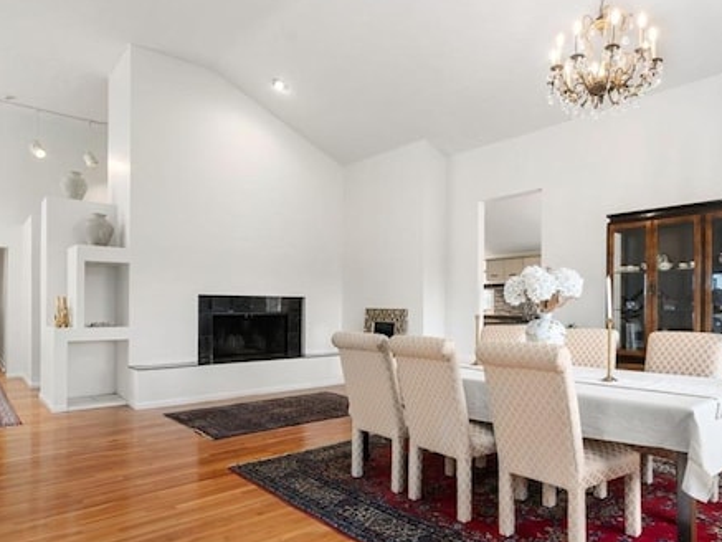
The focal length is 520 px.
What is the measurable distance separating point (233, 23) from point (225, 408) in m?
3.86

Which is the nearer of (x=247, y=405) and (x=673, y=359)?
(x=673, y=359)

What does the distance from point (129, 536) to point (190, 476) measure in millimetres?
849

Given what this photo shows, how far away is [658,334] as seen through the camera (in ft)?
10.1

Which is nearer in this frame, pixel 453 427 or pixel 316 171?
pixel 453 427

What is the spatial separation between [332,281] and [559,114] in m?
3.79

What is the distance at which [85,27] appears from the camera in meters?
5.66

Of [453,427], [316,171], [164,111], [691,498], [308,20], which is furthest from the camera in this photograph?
[316,171]

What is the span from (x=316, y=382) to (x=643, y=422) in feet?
17.3

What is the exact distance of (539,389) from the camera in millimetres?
2103

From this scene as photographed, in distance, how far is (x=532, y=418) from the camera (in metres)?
2.16

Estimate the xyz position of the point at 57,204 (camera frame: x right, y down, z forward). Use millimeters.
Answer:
(-3312, -715, 6212)

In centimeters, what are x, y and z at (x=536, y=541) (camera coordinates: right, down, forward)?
(81, 125, 227)

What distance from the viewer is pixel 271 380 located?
6532 millimetres

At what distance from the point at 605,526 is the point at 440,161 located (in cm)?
490

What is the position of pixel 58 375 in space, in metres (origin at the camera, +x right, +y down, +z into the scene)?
(-3.03, 1.08, 5.59)

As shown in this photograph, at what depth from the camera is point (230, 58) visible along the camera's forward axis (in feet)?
20.4

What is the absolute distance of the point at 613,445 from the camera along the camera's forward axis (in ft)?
7.59

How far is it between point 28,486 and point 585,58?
13.6 feet

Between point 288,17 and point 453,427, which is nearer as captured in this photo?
point 453,427

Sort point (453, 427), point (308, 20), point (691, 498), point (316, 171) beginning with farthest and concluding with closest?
point (316, 171) → point (308, 20) → point (453, 427) → point (691, 498)

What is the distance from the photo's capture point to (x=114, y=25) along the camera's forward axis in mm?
5616

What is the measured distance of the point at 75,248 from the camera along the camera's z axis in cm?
568
